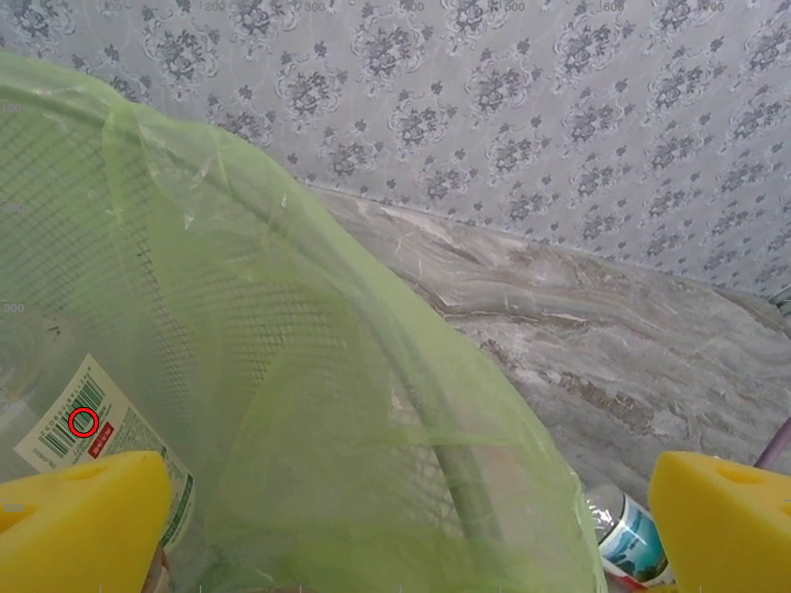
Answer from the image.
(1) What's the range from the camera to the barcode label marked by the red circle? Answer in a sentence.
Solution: The barcode label marked by the red circle lies at roughly 0.168 meters from the camera.
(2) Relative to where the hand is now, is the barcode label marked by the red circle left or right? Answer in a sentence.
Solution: The side of the gripper that the barcode label marked by the red circle is on is the left.
